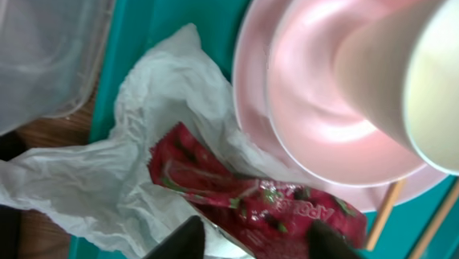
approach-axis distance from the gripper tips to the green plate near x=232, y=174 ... no green plate in view
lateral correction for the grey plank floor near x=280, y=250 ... not in view
crumpled white napkin (x, y) ... x=152, y=112
